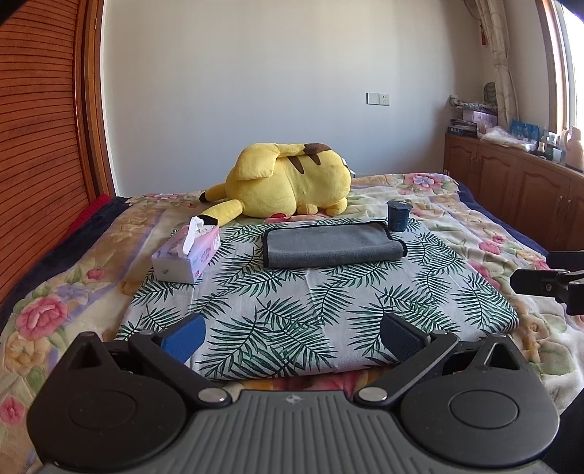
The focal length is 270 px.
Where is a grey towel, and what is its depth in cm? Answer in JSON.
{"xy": [315, 245], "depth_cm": 54.8}
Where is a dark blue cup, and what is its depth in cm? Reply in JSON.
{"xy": [398, 211], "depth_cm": 60.4}
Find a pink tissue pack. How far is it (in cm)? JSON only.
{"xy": [181, 260], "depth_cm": 43.1}
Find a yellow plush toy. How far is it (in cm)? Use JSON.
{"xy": [272, 178], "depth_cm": 72.0}
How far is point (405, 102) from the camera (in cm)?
151.1
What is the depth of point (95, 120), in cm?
122.5
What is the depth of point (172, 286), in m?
0.446
